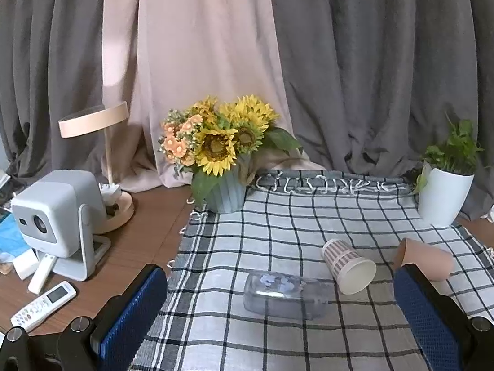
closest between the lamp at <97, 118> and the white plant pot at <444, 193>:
The lamp
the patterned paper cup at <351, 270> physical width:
0.058 m
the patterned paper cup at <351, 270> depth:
0.424 m
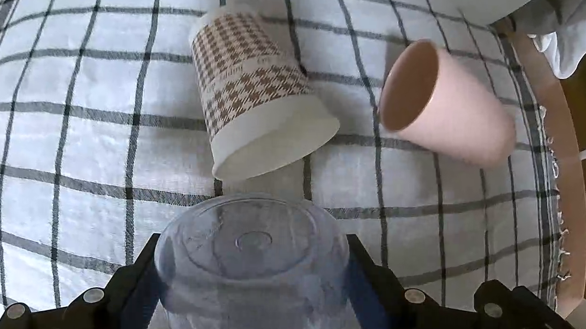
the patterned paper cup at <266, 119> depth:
0.130 m
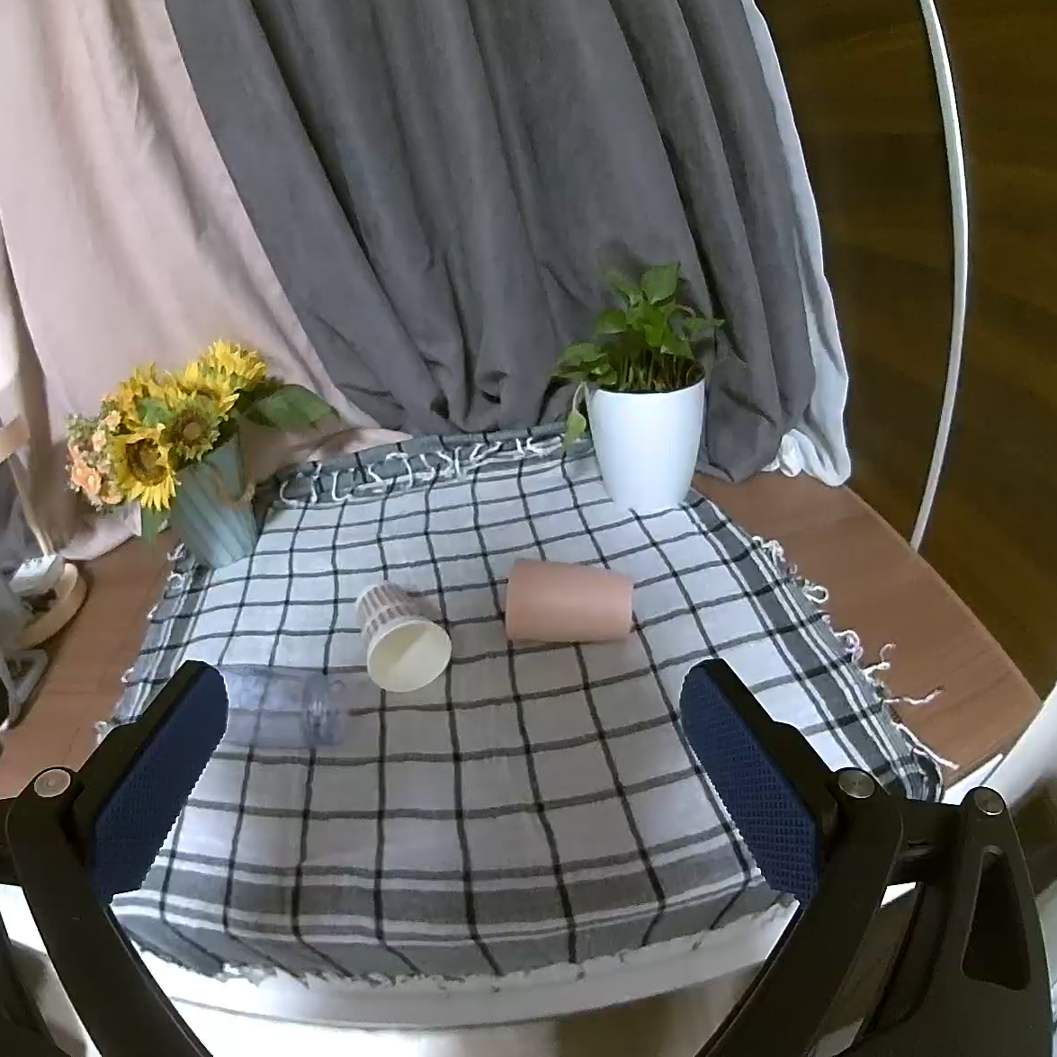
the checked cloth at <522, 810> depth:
0.349 m
